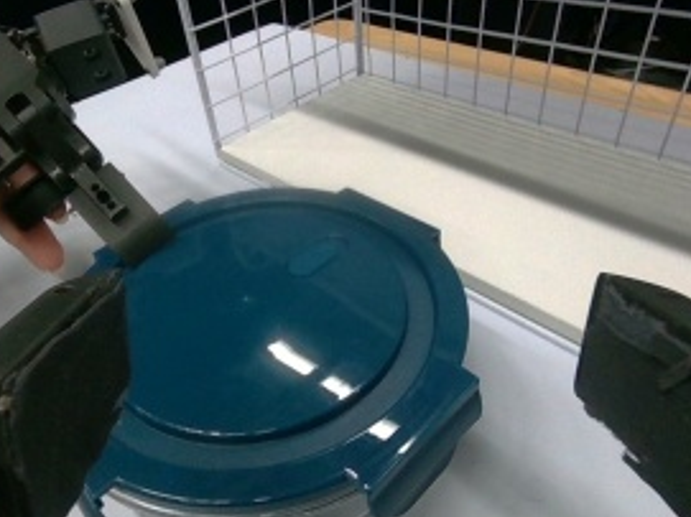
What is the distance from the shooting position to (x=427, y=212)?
320 millimetres

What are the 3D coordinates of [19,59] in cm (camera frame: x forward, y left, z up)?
(20.8, 12.8, 7.8)

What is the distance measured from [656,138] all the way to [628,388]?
0.328m

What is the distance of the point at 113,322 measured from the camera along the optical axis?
0.271 feet

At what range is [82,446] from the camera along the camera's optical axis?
0.073m

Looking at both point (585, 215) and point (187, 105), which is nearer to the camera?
point (585, 215)

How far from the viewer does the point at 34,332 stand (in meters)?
0.068

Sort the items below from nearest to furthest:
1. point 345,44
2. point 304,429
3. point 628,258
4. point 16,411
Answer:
point 16,411 < point 304,429 < point 628,258 < point 345,44

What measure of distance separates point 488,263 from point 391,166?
0.106 m

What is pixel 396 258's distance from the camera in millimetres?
210

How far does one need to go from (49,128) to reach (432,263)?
0.501 ft

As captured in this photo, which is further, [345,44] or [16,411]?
[345,44]

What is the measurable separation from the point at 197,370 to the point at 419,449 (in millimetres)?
71

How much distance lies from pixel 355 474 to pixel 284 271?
84 millimetres

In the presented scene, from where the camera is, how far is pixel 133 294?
0.198 m

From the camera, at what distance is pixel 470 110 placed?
41.0 centimetres

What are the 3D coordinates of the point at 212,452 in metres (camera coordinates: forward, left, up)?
(0.148, 0.037, -0.053)

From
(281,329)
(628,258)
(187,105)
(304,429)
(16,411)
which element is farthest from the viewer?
(187,105)

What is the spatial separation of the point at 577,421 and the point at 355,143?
23.0 centimetres

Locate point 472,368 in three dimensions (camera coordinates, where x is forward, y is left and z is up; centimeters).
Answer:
(25.2, -5.6, -4.9)

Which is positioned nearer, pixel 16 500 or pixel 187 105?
pixel 16 500

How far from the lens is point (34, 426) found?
0.062 m

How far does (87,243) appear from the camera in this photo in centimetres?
33.9
